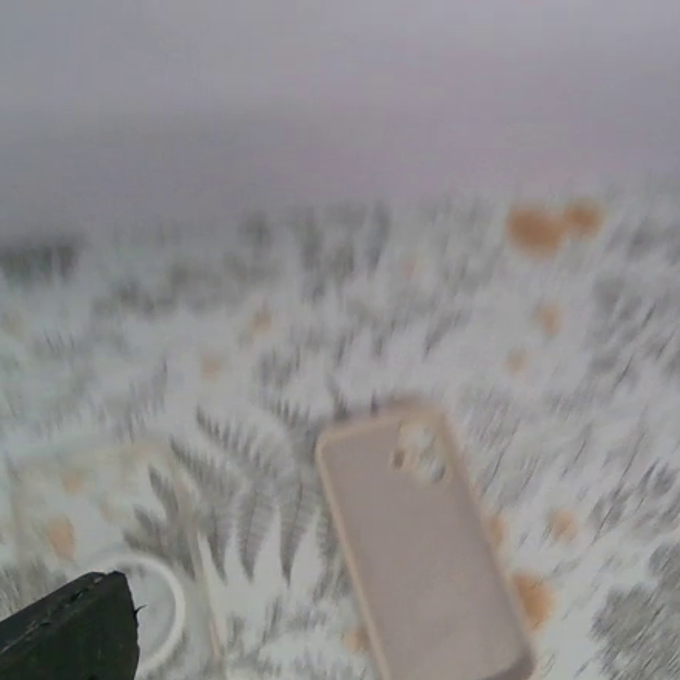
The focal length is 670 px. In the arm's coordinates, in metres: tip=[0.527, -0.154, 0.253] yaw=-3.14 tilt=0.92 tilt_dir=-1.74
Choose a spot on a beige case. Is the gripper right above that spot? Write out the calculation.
Beige case: pixel (432, 586)
Going straight down, the gripper lands at: (314, 676)
Gap right in the image ≈ 0.056 m
Gap up in the image ≈ 0.042 m
Image right, in the arm's axes = (cos(yaw), sin(yaw)) = (cos(-3.14), sin(-3.14)) = (-1.000, -0.002)
Image up, in the arm's axes = (-sin(yaw), cos(yaw)) = (0.002, -1.000)
Move = gap right × image right + gap up × image up = 0.056 × (-1.000, -0.002) + 0.042 × (0.002, -1.000) = (-0.056, -0.042) m
Goal = tip + move = (0.527, -0.154) + (-0.056, -0.042) = (0.471, -0.196) m
Length of the move = √((-0.056)² + (-0.042)²) = 0.070 m
Lined up (within 0.02 m)? 0.070 ≥ 0.02, so no
